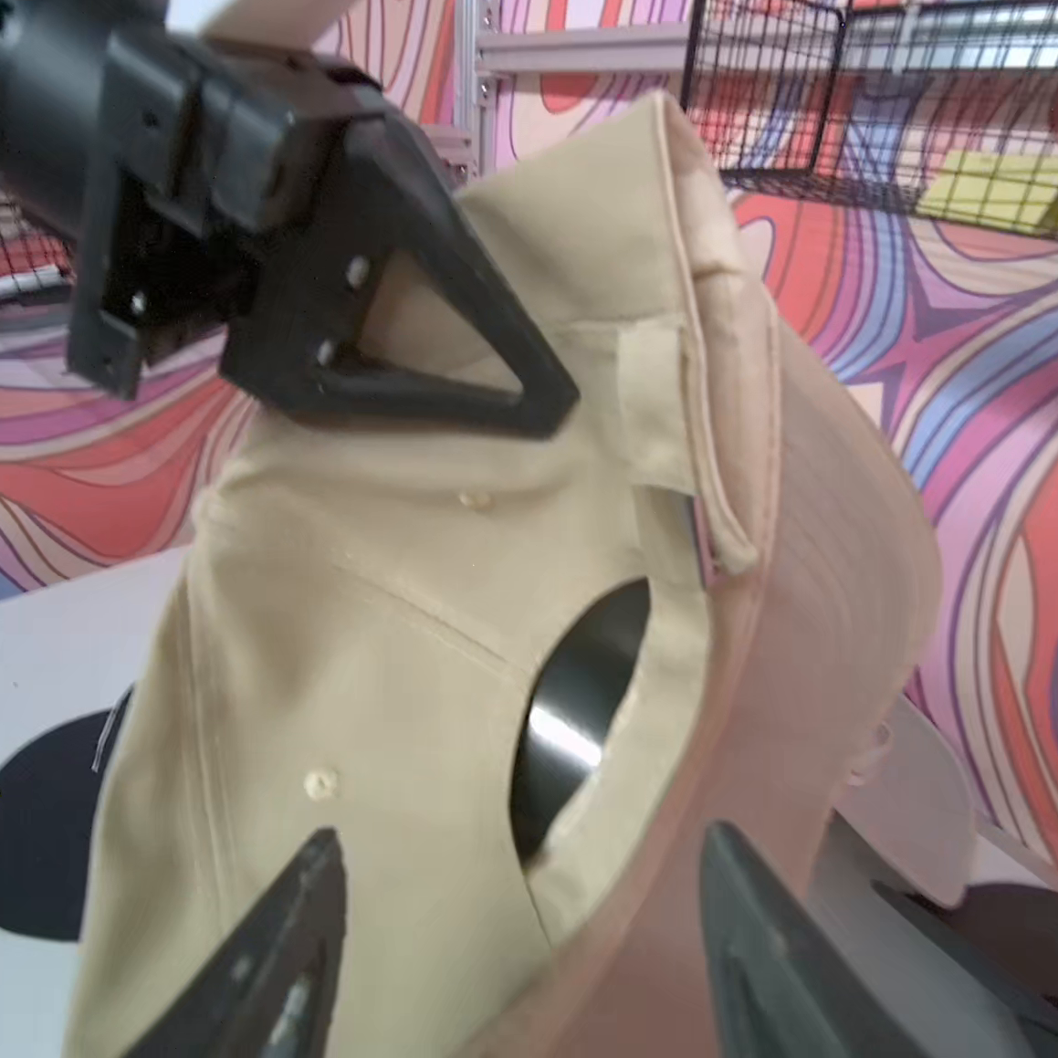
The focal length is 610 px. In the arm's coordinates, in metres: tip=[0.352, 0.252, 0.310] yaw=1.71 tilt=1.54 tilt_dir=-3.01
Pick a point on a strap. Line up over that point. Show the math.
Strap: pixel (658, 405)
Where the gripper would land: (508, 1023)
Gap right in the picture ≈ 0.020 m
Gap up in the picture ≈ 0.057 m
Picture right, in the arm's axes = (cos(yaw), sin(yaw)) = (cos(1.71), sin(1.71)) = (-0.139, 0.990)
Picture up, in the arm's axes = (-sin(yaw), cos(yaw)) = (-0.990, -0.139)
Move = gap right · picture right + gap up · picture up = 0.020 · (-0.139, 0.990) + 0.057 · (-0.990, -0.139) = (-0.059, 0.012) m
Goal = tip + move = (0.352, 0.252) + (-0.059, 0.012) = (0.293, 0.264) m
Distance to move = √((-0.059)² + 0.012²) = 0.060 m
Lined up to begin with (within 0.02 m)? 0.060 ≥ 0.02, so no
